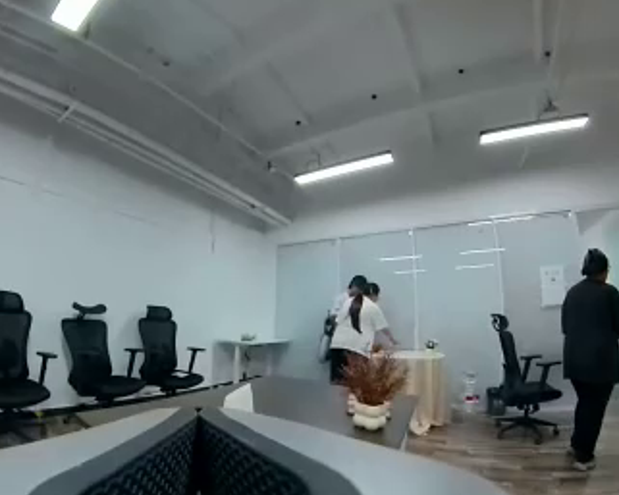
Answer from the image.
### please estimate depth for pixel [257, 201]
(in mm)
4070 millimeters

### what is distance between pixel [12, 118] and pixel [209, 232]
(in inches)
109.5 inches

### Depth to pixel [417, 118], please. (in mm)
3861 millimeters

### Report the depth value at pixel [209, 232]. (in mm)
3890 millimeters

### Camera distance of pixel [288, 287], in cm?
476.3 centimeters

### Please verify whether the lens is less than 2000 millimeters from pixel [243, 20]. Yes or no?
no

